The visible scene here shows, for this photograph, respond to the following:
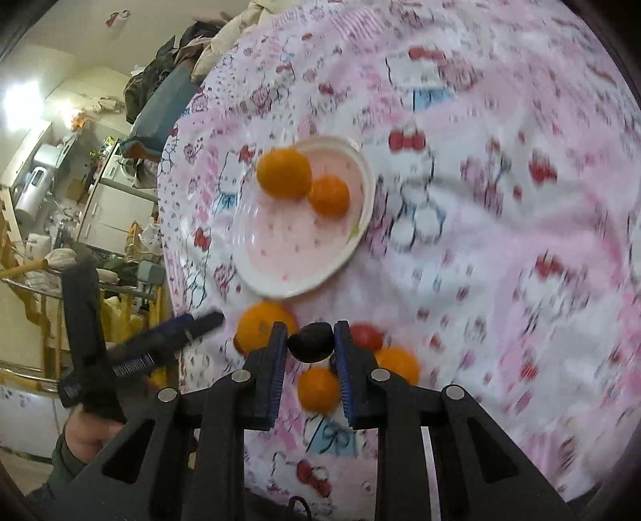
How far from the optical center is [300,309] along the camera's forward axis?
0.255 m

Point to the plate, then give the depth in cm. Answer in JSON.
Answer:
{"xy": [362, 168], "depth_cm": 22.9}

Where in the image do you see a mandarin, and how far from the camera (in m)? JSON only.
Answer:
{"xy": [329, 196], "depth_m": 0.232}

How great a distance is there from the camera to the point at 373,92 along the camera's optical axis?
0.254 meters

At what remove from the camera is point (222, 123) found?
0.412 m

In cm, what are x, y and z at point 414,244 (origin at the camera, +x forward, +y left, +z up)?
(19.0, -8.5, 1.8)

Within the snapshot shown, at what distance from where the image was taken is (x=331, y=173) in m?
0.274

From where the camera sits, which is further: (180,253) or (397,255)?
(180,253)

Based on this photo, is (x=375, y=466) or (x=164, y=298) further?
(x=164, y=298)

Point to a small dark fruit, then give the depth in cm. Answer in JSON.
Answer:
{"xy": [312, 342], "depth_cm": 11.7}

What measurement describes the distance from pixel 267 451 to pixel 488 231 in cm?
30.6

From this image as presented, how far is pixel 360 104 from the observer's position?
0.858 feet

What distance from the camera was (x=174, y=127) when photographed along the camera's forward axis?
45.4cm

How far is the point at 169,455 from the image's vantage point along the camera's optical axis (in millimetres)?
42

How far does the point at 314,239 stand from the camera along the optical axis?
0.270 m

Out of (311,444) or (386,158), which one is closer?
(311,444)

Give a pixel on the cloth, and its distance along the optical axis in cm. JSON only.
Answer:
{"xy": [480, 248], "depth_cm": 16.1}

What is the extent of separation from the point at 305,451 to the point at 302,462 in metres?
0.014

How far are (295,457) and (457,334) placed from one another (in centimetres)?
19.3

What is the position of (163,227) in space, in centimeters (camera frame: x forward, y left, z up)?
(46.9, 32.2, 8.8)

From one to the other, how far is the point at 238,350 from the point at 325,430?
0.462 ft
